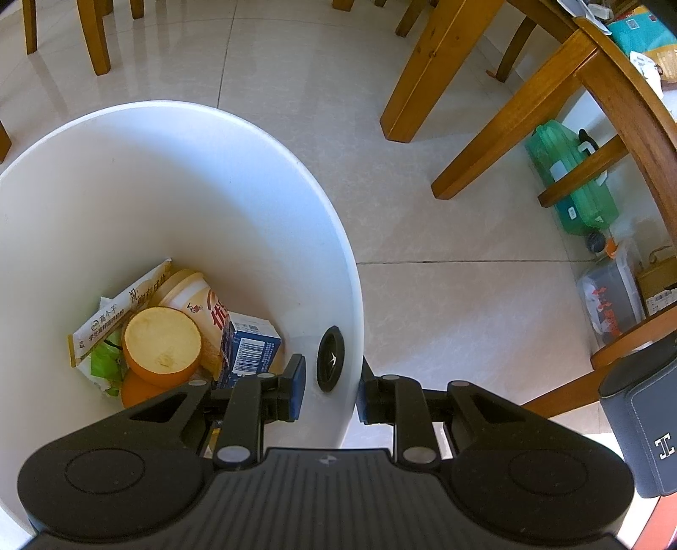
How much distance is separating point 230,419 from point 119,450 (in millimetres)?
29

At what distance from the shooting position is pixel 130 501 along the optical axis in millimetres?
35

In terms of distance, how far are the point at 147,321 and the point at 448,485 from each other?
0.902ft

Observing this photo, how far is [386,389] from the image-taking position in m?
0.099

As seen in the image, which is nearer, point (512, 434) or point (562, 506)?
point (562, 506)

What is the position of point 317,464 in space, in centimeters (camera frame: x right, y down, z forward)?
(-0.5, 3.2, 5.4)

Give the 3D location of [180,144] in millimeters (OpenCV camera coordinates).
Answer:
(-88, -82, 139)

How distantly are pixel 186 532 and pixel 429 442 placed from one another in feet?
0.170

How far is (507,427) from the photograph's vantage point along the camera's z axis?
2.42 inches

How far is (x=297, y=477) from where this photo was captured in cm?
5.0

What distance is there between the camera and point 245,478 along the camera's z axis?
48mm

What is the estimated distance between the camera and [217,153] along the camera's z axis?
14.5 cm

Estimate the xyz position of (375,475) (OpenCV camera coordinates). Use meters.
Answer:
(0.006, 0.033, 0.051)

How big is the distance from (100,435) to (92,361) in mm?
245

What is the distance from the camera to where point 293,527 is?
0.124ft

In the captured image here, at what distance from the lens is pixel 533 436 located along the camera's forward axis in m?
0.057

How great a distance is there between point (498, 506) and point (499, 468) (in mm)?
11

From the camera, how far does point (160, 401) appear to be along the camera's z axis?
0.070 m

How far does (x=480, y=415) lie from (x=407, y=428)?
0.063 feet
